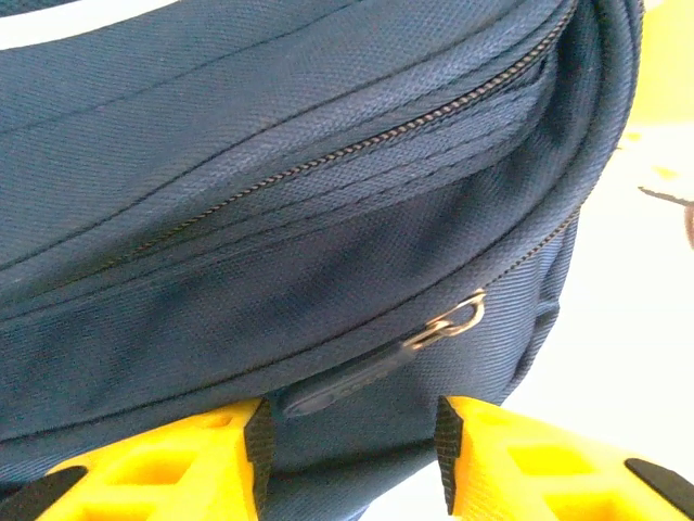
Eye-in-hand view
Which way must you shift to be aligned with the bag at <254, 189>: left or right?
=> Left
